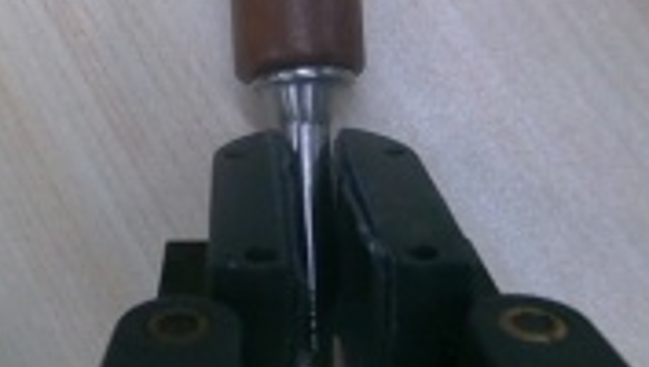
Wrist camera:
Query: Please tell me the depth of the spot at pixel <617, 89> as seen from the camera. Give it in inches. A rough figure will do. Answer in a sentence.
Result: The distance from the camera to the spot at pixel <617, 89> is 5 in.
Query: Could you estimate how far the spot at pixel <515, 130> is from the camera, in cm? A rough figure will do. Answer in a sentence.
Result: In this image, the depth of the spot at pixel <515, 130> is roughly 12 cm.
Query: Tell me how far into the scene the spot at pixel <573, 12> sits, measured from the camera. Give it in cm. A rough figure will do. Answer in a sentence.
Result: Relative to the camera, the spot at pixel <573, 12> sits at a depth of 12 cm.
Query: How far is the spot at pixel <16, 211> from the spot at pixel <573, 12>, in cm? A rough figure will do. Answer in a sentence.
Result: The estimated distance from the spot at pixel <573, 12> to the spot at pixel <16, 211> is 9 cm.
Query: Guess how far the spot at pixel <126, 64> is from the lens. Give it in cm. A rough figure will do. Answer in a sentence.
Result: From where the picture was taken, the spot at pixel <126, 64> is about 12 cm away.
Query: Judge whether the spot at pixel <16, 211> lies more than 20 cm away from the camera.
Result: no
